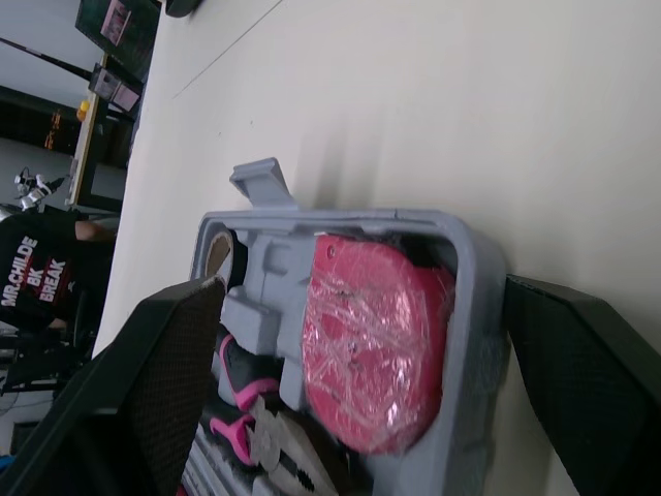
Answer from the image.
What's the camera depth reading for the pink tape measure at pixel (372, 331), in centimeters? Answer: 10.5
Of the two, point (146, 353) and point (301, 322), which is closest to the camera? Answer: point (146, 353)
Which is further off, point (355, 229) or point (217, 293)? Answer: point (355, 229)
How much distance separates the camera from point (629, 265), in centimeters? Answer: 8.4
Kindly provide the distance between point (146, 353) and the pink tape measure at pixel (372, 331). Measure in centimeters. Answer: 5.9
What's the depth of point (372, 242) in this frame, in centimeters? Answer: 11.1
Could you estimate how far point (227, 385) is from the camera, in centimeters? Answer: 19.6
